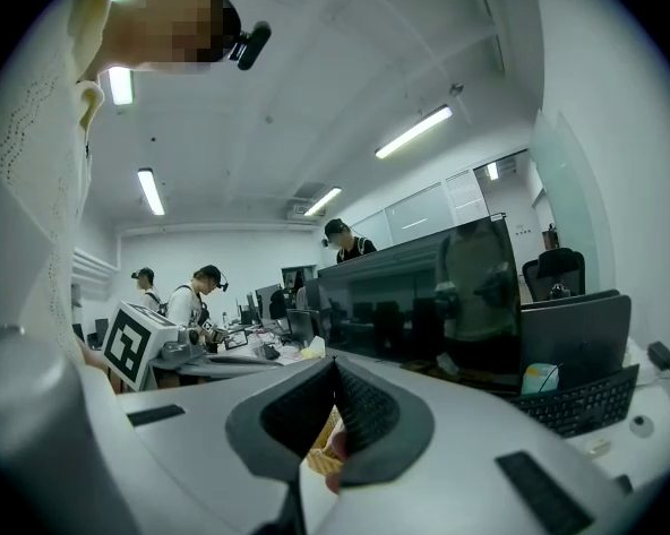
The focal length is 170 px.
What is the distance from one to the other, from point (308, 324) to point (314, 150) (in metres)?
2.99

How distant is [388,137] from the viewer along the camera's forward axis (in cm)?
250.4

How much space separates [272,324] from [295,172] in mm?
3073

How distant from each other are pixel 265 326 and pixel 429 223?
8.834 feet

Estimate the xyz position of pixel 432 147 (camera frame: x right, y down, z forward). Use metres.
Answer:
(1.566, -1.942, 2.188)

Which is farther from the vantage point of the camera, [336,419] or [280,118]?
[280,118]

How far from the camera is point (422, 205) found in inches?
99.37

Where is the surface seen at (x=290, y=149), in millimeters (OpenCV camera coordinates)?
(-769, -2026, 2551)

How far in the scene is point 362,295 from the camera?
1.655 feet

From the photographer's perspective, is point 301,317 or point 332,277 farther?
point 301,317

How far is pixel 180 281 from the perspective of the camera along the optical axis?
2.87 metres

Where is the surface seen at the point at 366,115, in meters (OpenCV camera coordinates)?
(0.465, -2.309, 2.071)

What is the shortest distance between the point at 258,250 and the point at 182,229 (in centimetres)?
177.4

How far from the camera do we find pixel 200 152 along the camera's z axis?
1966mm

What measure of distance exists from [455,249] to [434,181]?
2.74 meters

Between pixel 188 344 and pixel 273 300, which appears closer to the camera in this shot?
pixel 188 344

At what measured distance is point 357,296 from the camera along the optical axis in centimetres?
52.2

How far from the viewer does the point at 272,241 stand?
418.0 cm

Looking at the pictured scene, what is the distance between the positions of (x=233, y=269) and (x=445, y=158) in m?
4.60

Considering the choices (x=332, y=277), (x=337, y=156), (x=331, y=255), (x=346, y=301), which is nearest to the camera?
(x=346, y=301)

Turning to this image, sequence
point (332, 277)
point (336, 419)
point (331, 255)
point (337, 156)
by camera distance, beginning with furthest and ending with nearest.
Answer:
1. point (331, 255)
2. point (337, 156)
3. point (332, 277)
4. point (336, 419)

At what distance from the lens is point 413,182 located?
256.1cm

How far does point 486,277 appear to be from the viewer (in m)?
0.26
